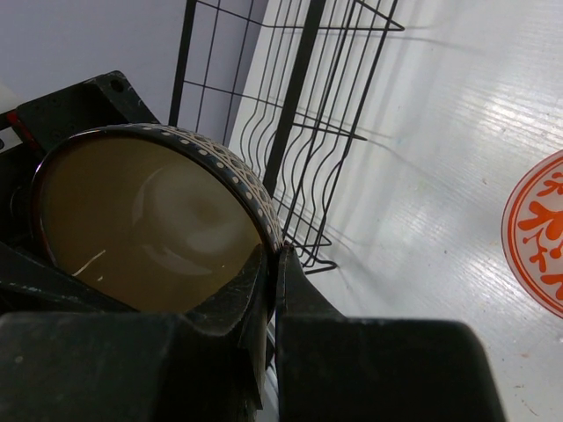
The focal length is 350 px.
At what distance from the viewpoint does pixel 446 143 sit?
0.338 m

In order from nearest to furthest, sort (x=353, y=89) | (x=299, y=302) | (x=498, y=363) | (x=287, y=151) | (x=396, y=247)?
(x=299, y=302) → (x=498, y=363) → (x=396, y=247) → (x=353, y=89) → (x=287, y=151)

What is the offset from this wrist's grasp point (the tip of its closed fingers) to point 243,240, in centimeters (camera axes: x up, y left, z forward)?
(0.3, 1.7, 2.5)

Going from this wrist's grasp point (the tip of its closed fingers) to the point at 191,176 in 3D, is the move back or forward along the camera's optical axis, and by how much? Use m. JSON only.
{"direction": "forward", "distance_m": 0.019}

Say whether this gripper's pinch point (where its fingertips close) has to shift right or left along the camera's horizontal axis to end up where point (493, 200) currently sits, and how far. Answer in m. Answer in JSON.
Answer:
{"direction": "right", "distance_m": 0.186}

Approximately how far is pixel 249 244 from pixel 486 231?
237 mm

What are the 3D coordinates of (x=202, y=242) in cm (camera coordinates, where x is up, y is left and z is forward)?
(-1.8, 4.6, 18.5)

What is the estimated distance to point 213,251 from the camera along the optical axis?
184 mm

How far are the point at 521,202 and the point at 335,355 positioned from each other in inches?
10.25

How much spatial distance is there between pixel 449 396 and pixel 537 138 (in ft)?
1.042

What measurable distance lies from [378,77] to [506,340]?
301 millimetres

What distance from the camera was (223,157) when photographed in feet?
0.412

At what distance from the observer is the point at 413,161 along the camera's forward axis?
367 millimetres

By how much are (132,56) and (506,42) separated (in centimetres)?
55.7

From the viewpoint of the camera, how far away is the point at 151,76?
2.040 feet

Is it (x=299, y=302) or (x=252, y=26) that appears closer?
(x=299, y=302)

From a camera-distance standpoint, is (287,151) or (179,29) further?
(179,29)

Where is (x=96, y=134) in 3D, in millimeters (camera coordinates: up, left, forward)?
(27, 69, 123)

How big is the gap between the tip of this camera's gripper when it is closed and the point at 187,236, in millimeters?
61

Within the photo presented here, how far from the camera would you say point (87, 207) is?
16.0cm

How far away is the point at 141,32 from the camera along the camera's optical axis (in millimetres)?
579

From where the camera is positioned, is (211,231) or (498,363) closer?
(211,231)

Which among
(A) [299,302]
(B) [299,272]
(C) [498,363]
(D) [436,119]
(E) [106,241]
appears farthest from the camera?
(D) [436,119]

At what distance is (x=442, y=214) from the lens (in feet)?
1.111

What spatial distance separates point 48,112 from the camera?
0.175 meters

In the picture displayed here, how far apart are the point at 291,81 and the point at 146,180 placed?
164mm

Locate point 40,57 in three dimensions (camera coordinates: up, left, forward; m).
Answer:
(0.234, 0.384, 0.529)
